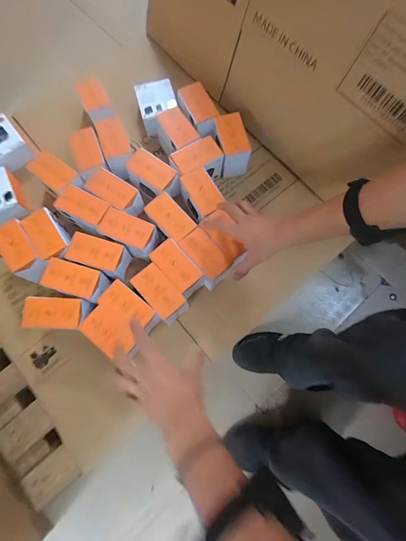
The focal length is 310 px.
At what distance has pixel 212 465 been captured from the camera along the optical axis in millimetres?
306

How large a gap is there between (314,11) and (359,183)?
100.0 centimetres

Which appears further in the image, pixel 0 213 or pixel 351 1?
pixel 351 1

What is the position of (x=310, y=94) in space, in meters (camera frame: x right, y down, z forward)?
(0.238, -0.393, 0.700)

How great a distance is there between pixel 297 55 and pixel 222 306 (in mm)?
577

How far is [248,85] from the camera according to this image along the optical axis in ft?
2.55

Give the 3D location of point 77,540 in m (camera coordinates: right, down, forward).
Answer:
(-0.308, 0.661, 0.751)

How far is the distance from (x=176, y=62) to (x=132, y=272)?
0.66m

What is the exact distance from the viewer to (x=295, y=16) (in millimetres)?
1095

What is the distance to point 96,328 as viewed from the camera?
60.8 centimetres

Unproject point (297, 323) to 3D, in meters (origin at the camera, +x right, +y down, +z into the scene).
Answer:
(0.261, 0.147, 0.863)

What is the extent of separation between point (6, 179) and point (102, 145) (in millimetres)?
251

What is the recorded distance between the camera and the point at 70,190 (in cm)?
70.6

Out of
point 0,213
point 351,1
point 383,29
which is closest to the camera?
point 383,29

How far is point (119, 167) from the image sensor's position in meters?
0.77

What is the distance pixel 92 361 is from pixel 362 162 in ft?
2.46

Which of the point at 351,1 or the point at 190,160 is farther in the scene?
the point at 351,1

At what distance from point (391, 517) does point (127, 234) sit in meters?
0.61

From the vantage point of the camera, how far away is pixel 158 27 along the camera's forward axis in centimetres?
91.6

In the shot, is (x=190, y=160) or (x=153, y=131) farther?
(x=153, y=131)

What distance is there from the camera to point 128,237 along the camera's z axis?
2.212 ft

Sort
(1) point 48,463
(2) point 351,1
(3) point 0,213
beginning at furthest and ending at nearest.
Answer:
(2) point 351,1 → (3) point 0,213 → (1) point 48,463

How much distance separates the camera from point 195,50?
2.847 ft
